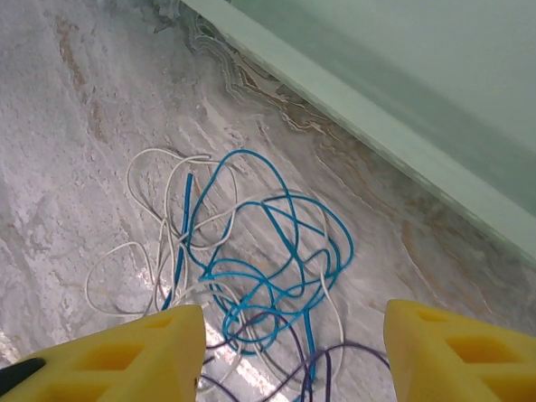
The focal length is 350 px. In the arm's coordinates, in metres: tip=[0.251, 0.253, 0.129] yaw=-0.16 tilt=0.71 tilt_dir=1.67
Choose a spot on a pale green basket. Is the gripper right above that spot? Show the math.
Pale green basket: pixel (446, 67)
Spot straight below the gripper: (336, 293)
Offset right in the picture ≈ 0.073 m
Offset up in the picture ≈ 0.127 m
Picture right, in the arm's axes = (cos(yaw), sin(yaw)) = (cos(-0.16), sin(-0.16)) = (0.987, -0.159)
Picture up, in the arm's axes = (-sin(yaw), cos(yaw)) = (0.159, 0.987)
Move = offset right * picture right + offset up * picture up = 0.073 * (0.987, -0.159) + 0.127 * (0.159, 0.987) = (0.092, 0.114) m
Target = tip + move = (0.251, 0.253) + (0.092, 0.114) = (0.343, 0.367) m
Distance to move = sqrt(0.092^2 + 0.114^2) = 0.146 m
Lined up (within 0.02 m)? 0.146 >= 0.02, so no
